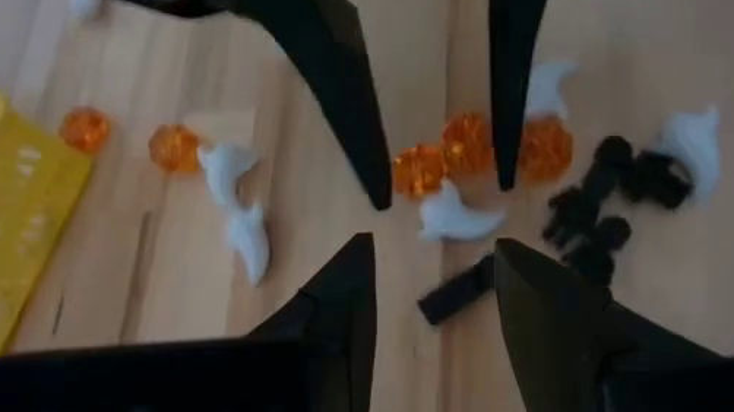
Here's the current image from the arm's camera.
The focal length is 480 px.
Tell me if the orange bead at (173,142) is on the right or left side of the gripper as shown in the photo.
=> left
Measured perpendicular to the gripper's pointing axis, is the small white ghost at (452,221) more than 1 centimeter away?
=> Yes
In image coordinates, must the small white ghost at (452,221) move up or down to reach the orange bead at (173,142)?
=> up
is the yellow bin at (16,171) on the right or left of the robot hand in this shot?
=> left
